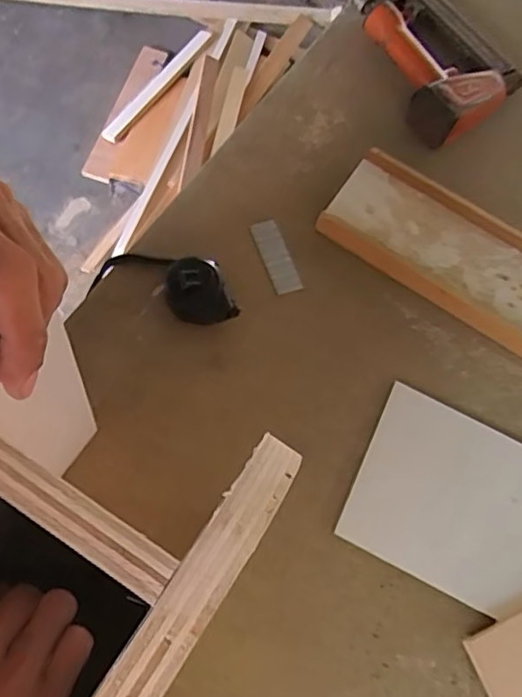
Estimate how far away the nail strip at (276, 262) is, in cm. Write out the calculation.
Opposite edges: (261, 221), (291, 292)
Actual size: about 8.0 cm
Size in pixels = sqrt((291 - 261)^2 + (292 - 221)^2) = 77 px
Focal length: about 610 px
Depth = focal length * actual size / size in pixels = 610 * 8.0 / 77 = 63.4 cm
